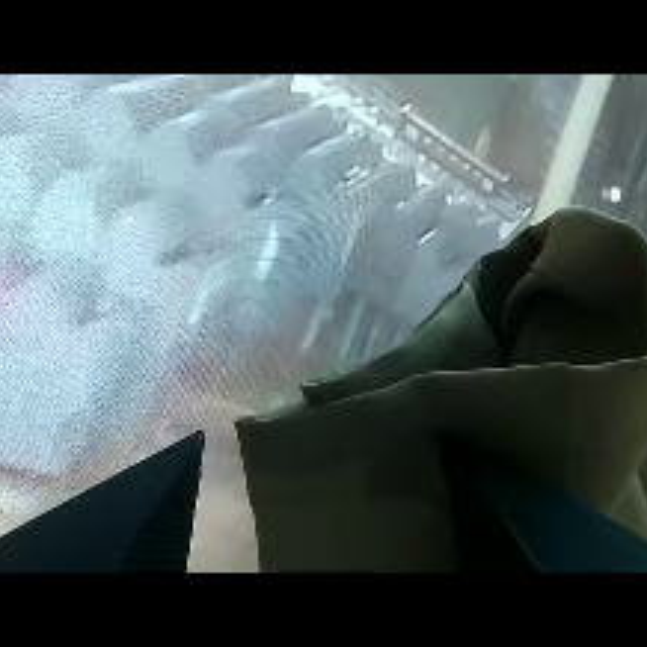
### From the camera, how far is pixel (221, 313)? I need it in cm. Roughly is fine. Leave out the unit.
18

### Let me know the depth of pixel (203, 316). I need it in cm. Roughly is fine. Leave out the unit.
18

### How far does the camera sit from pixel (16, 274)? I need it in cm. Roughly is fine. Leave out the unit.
15

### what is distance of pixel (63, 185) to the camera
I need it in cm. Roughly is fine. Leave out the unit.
16

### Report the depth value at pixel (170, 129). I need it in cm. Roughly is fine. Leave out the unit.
17

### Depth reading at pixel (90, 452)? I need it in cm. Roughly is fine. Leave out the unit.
16

